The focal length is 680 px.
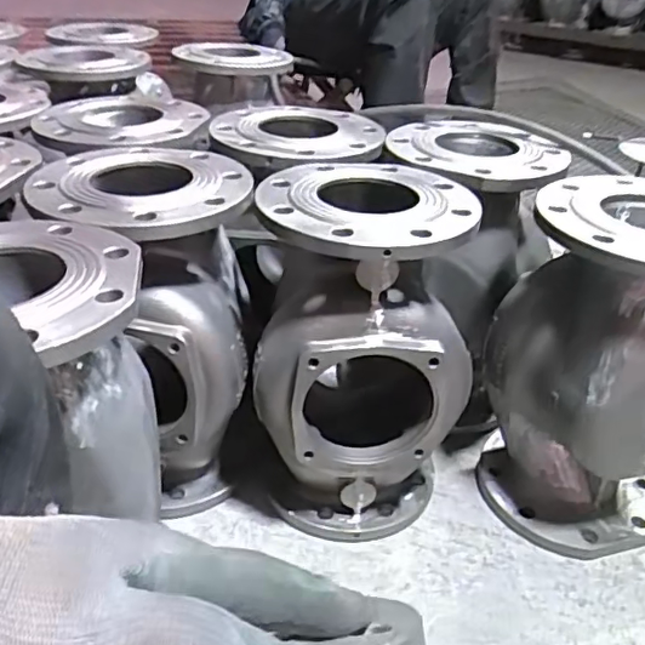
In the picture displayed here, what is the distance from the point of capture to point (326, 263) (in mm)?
683

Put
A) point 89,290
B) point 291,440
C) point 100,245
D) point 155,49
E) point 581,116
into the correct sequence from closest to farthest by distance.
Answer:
point 89,290 < point 100,245 < point 291,440 < point 155,49 < point 581,116

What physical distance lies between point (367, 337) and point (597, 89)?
6.149 feet

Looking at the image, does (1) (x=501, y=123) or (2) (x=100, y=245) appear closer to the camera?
(2) (x=100, y=245)

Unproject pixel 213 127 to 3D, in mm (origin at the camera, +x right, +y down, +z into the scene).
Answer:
(-131, -235, 823)

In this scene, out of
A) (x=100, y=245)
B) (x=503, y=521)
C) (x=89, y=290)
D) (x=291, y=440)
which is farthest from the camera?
(x=503, y=521)

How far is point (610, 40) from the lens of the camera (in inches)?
95.12

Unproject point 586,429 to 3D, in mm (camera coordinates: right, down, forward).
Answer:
(257, 104, 664)

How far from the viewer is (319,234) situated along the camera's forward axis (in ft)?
1.922

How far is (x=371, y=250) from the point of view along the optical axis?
56.2cm

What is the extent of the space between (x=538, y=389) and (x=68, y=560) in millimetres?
590

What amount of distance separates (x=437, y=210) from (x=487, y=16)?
121.6 cm

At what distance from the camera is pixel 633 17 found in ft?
7.949

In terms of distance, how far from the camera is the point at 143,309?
2.119ft

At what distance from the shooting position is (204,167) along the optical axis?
0.709 metres

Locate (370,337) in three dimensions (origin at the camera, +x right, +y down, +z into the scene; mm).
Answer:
(44, 14, 626)

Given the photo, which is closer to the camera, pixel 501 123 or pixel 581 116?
pixel 501 123

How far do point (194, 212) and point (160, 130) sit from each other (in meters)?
0.283

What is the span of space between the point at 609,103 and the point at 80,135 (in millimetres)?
1823

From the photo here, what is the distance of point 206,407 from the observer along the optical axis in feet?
2.218

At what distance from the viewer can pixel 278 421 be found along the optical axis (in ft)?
2.218

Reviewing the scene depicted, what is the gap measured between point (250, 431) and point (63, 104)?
50.9cm

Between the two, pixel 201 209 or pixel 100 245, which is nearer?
pixel 100 245
